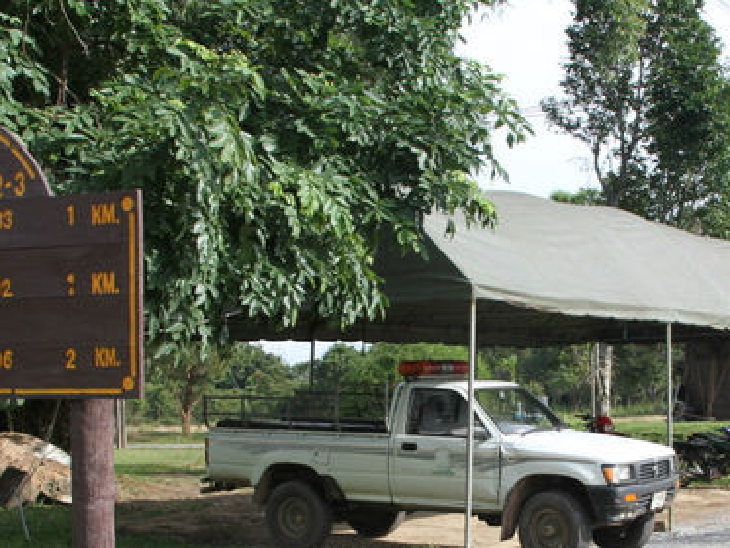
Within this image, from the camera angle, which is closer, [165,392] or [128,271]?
[128,271]

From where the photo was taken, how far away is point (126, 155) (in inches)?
305

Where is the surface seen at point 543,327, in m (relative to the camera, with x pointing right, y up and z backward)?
(2.45, -0.74, -16.87)

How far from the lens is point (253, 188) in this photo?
7.84 metres

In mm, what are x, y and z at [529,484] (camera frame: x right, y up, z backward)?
(1576, -2018, -11656)

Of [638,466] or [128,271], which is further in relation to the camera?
[638,466]

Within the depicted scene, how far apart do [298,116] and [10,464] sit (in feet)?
32.2

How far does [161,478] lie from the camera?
21.6 m

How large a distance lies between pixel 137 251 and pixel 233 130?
91.6 inches

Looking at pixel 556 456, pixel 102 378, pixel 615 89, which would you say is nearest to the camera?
pixel 102 378

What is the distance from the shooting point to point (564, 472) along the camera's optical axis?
11.4 meters

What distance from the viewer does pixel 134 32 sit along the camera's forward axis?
32.2 feet

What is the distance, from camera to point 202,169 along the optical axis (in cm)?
746

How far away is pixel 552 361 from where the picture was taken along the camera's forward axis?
2486 inches

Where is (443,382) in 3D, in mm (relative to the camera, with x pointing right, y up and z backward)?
(776, -1074, -12160)

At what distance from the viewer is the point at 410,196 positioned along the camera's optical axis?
9778mm

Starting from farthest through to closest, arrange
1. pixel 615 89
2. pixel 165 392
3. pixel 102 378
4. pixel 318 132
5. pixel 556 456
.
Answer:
pixel 165 392 → pixel 615 89 → pixel 556 456 → pixel 318 132 → pixel 102 378

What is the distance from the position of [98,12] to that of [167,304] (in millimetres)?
2842

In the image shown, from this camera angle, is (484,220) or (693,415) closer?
(484,220)

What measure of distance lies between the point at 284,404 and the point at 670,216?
19266mm

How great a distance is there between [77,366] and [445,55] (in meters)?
5.45

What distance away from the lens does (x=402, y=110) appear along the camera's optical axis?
957 cm

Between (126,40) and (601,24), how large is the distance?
1916 cm
